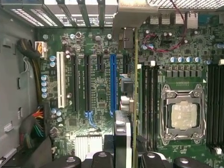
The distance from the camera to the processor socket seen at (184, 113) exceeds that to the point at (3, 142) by 0.11 meters.
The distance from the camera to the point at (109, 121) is 0.31 meters.
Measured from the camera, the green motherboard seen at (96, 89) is 0.30 meters away.
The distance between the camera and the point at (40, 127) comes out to 0.27 meters.
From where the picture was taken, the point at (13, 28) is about 0.23 meters away.
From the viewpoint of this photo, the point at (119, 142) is 0.12 meters away.
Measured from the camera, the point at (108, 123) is 0.31 meters away.
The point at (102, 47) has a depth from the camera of 0.30 meters.
